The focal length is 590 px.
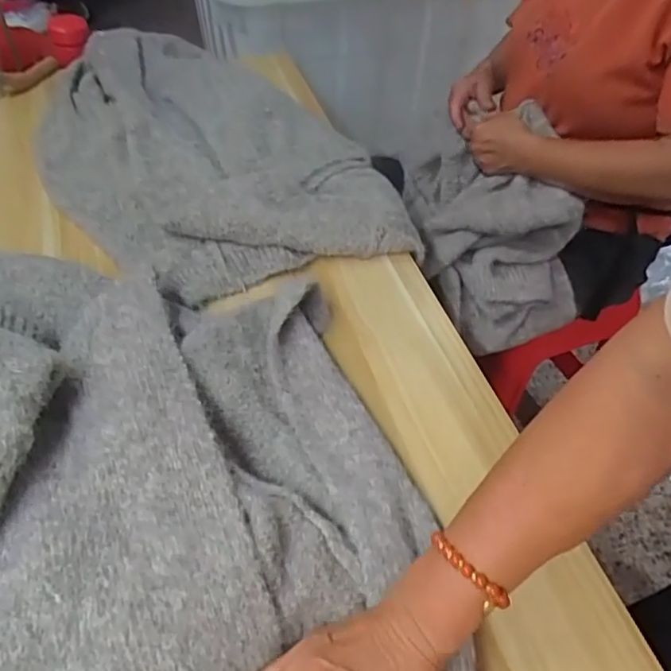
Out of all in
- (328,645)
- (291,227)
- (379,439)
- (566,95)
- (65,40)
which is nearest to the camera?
(328,645)

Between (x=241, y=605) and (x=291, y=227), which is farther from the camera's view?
(x=291, y=227)

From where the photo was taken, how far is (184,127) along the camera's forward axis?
733mm

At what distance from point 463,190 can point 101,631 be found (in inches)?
29.03

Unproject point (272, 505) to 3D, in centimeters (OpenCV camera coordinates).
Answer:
(-4.5, 12.1, 42.4)

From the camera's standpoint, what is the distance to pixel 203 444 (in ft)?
1.45

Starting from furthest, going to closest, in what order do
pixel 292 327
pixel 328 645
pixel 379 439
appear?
1. pixel 292 327
2. pixel 379 439
3. pixel 328 645

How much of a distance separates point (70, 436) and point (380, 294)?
1.154ft

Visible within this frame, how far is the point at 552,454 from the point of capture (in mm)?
341

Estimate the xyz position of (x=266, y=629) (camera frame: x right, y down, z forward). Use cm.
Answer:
(-4.4, 18.7, 37.7)

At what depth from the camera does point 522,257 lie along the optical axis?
0.83m

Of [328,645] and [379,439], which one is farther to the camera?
[379,439]

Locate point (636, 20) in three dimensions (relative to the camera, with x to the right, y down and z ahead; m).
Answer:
(0.369, -0.387, 0.728)

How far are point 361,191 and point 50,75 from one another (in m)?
0.52

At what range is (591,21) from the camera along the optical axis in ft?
2.51

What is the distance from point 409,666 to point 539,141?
0.66m

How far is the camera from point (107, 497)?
16.65 inches

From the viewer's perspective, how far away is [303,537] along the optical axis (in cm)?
42.3

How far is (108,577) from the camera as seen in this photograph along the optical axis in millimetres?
384

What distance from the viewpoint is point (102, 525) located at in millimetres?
407

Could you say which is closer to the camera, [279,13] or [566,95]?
[566,95]

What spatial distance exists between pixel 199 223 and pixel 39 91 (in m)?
0.41

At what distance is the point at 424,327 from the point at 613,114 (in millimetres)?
389
